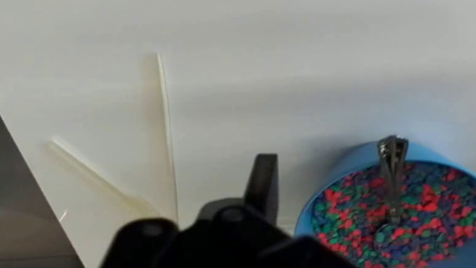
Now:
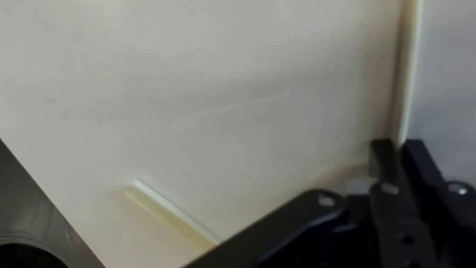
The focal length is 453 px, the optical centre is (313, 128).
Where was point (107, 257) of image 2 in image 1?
[33, 172]
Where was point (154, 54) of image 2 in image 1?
[75, 85]
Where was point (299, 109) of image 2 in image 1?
[137, 116]
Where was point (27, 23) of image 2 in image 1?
[20, 63]
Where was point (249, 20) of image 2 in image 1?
[118, 79]
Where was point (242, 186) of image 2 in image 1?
[108, 146]
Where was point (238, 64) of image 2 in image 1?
[111, 95]
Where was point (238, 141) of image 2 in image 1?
[108, 125]
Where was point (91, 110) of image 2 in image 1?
[41, 101]
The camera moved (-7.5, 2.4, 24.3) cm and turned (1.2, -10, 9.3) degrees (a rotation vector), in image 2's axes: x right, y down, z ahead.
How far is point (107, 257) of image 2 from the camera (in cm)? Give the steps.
Same point in image 1: (33, 172)
Lens distortion: small
Without the rotation = (33, 172) rotated by (-1.2, 10, -9.3) degrees = (142, 213)
Disparity in y = 213 - 257 = -44 px
Pixels from centre = 213 - 128 = 85 px
Depth = (focal length * move down - pixels from centre * move ahead) / disparity = (453 * 2.4 - 85 * 24.3) / (-44) = (1087.2 - 2065.5) / (-44) = -978.3 / (-44) = 22.2 cm
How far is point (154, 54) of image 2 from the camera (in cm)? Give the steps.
Same point in image 1: (75, 85)
Lens distortion: small
Without the rotation = (75, 85) rotated by (-1.2, 10, -9.3) degrees = (165, 127)
Disparity in y = 127 - 54 = 73 px
Pixels from centre = 127 - 128 = -1 px
Depth = (focal length * move down - pixels from centre * move ahead) / disparity = (453 * 2.4 - (-1) * 24.3) / 73 = (1087.2 - (-24.3)) / 73 = 1111.5 / 73 = 15.2 cm
